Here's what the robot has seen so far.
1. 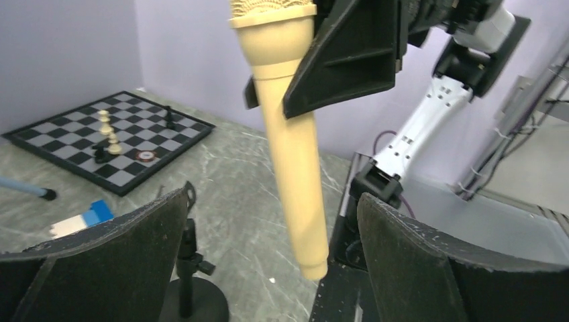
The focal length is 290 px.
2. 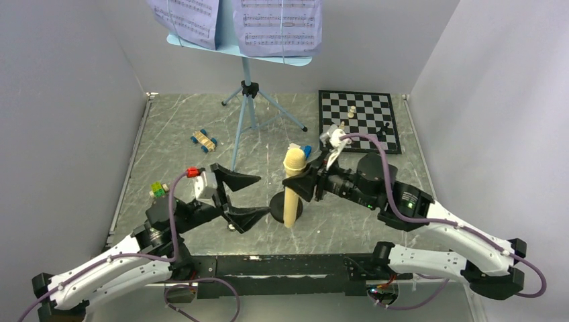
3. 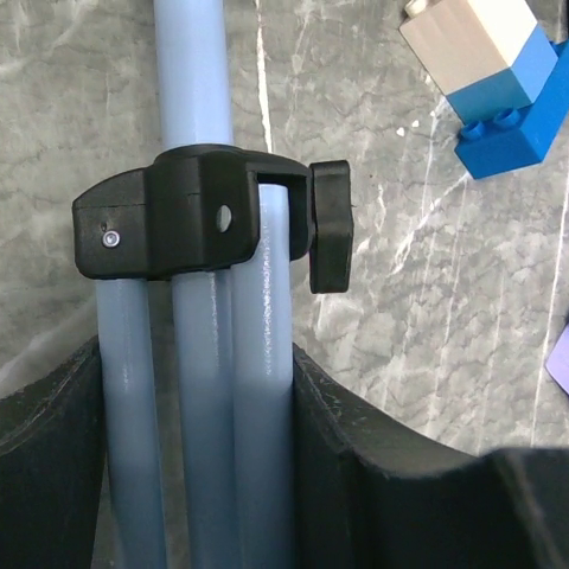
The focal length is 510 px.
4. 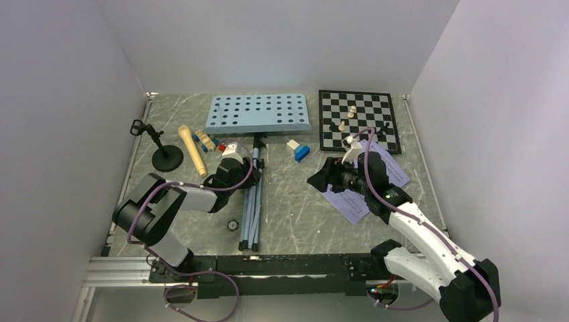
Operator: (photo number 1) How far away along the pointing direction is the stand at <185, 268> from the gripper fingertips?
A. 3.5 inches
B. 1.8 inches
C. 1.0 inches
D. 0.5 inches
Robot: C. 1.0 inches
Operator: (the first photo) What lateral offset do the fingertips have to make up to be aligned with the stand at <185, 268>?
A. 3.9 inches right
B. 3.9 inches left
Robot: B. 3.9 inches left
